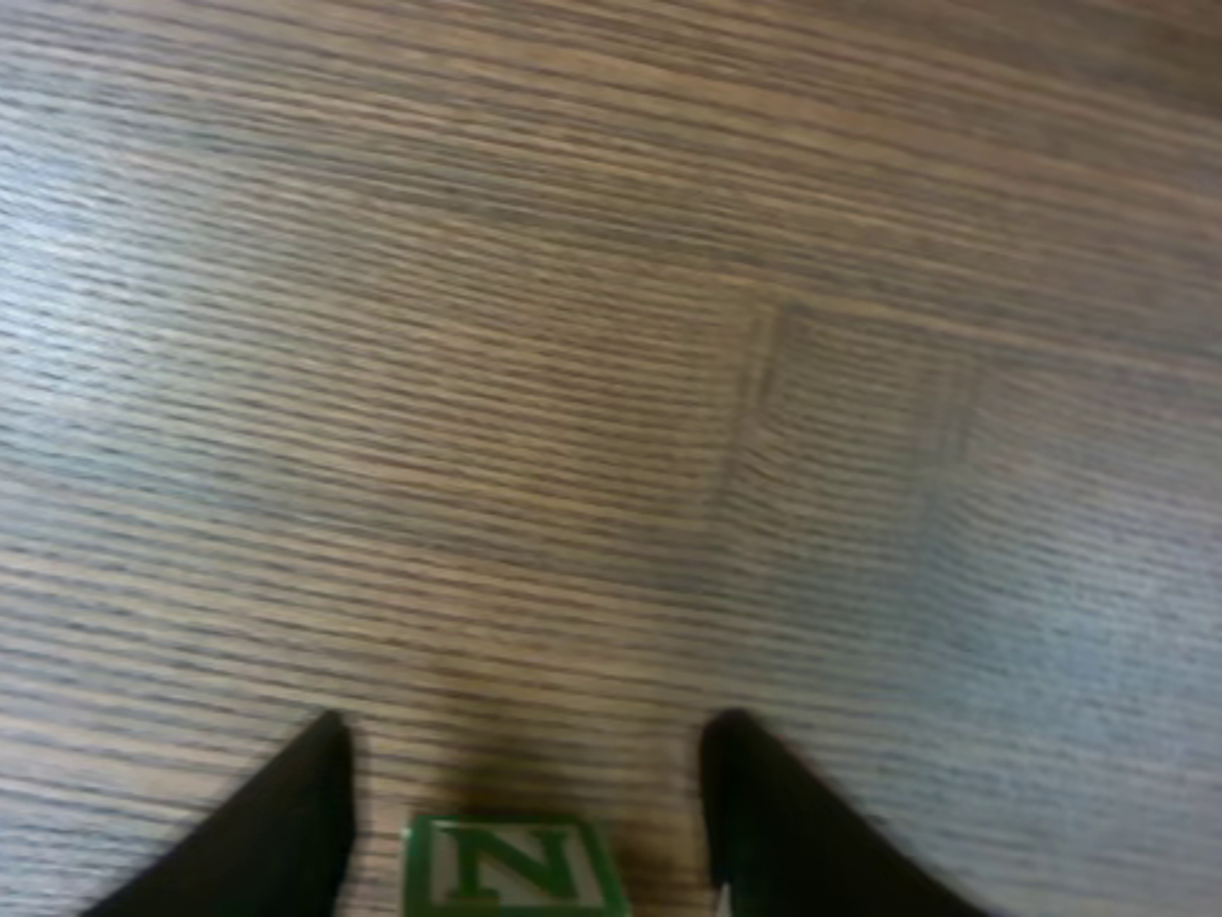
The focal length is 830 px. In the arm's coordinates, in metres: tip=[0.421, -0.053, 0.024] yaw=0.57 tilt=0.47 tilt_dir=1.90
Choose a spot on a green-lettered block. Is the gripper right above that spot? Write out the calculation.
Green-lettered block: at (525, 867)
Spot straight below the gripper: (510, 674)
Offset right in the picture ≈ 0.001 m
Offset up in the picture ≈ -0.021 m
Picture right, in the arm's axes = (cos(yaw), sin(yaw)) = (cos(0.57), sin(0.57)) = (0.842, 0.540)
Picture up, in the arm's axes = (-sin(yaw), cos(yaw)) = (-0.540, 0.842)
Move = offset right × picture right + offset up × picture up = 0.001 × (0.842, 0.540) + (-0.021) × (-0.540, 0.842) = (0.012, -0.017) m
Target = tip + move = (0.421, -0.053) + (0.012, -0.017) = (0.433, -0.070) m
Length of the move = √(0.012² + (-0.017)²) = 0.021 m
Lined up (within 0.02 m)? 0.021 ≥ 0.02, so no
